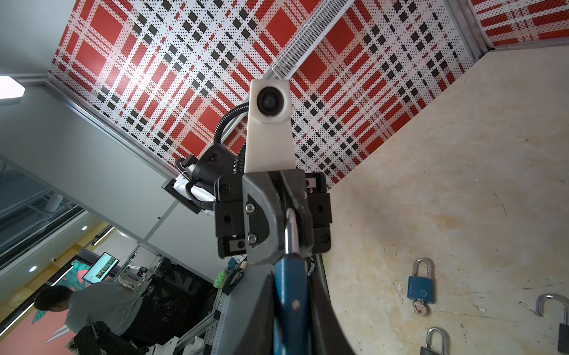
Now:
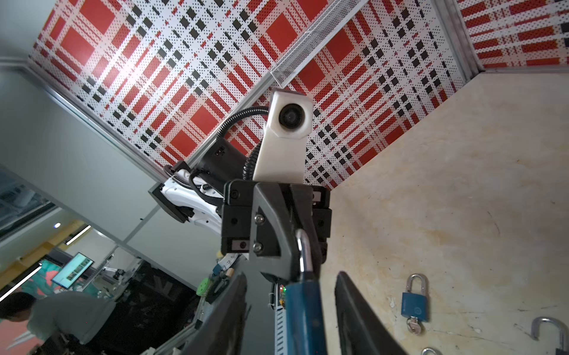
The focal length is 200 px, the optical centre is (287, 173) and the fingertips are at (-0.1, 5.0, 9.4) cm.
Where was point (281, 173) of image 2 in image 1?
[271, 161]
